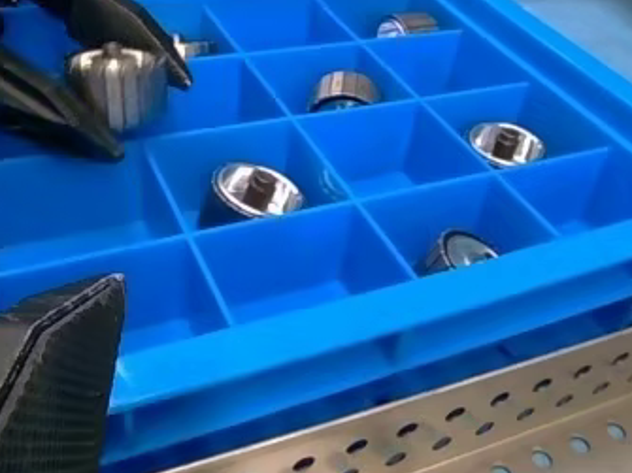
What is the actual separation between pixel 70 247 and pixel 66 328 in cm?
17.6

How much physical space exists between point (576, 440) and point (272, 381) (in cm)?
11.3

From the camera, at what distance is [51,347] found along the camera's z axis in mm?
77

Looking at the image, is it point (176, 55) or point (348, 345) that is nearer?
point (348, 345)

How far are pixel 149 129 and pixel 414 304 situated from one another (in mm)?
144

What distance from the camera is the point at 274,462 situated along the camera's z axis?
176 mm

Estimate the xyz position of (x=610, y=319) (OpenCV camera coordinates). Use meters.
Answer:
(0.092, 0.026, 0.235)

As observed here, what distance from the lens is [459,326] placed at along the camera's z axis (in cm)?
19.8

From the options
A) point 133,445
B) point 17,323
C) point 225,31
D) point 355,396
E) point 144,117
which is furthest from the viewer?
point 225,31

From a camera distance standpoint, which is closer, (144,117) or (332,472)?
(332,472)

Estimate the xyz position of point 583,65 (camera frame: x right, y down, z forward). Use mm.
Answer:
(105, -68, 293)

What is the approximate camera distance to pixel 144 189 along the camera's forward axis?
0.25m

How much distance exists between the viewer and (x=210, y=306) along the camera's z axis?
20.7 cm

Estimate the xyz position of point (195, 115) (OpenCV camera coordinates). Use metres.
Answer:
(-0.048, -0.048, 0.297)

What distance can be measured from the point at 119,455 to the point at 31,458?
0.10 m

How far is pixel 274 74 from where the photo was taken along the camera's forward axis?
0.30 meters

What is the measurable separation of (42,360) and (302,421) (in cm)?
12.5

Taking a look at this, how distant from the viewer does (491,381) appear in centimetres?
19.5

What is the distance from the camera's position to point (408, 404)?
0.603 ft

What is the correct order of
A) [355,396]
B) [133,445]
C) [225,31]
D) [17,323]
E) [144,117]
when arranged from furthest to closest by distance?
[225,31], [144,117], [355,396], [133,445], [17,323]

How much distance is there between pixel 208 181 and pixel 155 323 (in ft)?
0.19

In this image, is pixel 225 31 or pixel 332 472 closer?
pixel 332 472

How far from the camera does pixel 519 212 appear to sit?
248 mm
